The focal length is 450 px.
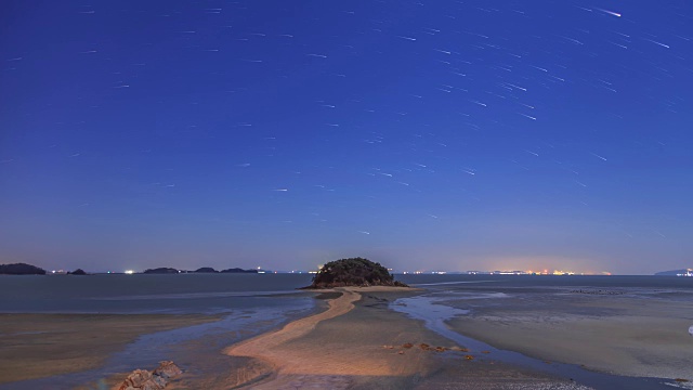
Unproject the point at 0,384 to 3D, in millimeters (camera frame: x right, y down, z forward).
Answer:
(-9111, 4976, 11977)

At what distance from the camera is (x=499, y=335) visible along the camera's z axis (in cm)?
2097

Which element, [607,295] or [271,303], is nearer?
[271,303]

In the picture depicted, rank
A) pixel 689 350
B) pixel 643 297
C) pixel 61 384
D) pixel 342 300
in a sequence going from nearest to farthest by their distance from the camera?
1. pixel 61 384
2. pixel 689 350
3. pixel 342 300
4. pixel 643 297

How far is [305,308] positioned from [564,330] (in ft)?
69.4

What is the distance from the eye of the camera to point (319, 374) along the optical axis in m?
12.6

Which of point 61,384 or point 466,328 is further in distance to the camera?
point 466,328

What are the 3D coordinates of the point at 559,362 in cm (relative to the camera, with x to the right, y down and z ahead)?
(684, 538, 1462)

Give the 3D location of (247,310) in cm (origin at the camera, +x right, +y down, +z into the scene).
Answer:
(-773, 900, 3550)

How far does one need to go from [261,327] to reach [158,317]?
32.6 feet

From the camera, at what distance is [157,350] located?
1697 centimetres

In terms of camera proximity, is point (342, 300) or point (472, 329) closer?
point (472, 329)

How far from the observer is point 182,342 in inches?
737

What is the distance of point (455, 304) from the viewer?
136 feet

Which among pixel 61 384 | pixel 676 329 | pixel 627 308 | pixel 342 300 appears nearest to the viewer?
pixel 61 384

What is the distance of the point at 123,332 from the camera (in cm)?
2231

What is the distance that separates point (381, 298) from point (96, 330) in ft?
111

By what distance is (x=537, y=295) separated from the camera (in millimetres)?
62625

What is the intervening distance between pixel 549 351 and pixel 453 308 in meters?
21.3

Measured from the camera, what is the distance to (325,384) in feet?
37.6

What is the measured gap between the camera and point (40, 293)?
67.9m

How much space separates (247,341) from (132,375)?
26.4 feet

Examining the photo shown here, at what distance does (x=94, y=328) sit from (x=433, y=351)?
17.9 m
